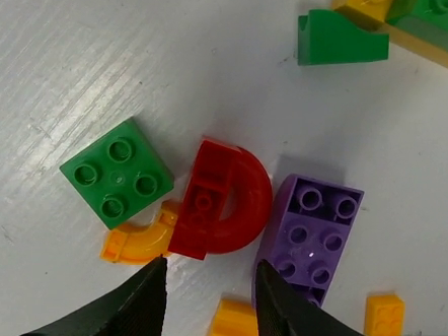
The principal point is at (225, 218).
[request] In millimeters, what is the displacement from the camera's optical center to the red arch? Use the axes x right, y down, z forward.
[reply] (-2, -5, 163)
